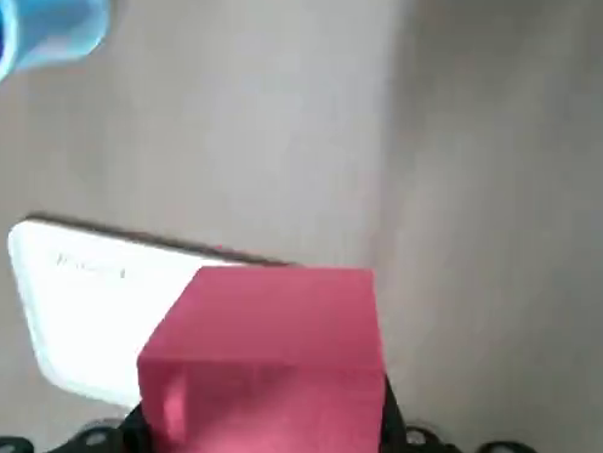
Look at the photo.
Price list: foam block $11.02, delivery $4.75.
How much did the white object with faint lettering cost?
Can't tell from the photo.

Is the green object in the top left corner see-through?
The object in the top left corner is blue, not green.

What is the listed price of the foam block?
$11.02

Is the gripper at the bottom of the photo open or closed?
It looks closed around a block, with its jaws held apart by it.

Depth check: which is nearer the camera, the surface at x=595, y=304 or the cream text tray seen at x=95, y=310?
The surface at x=595, y=304

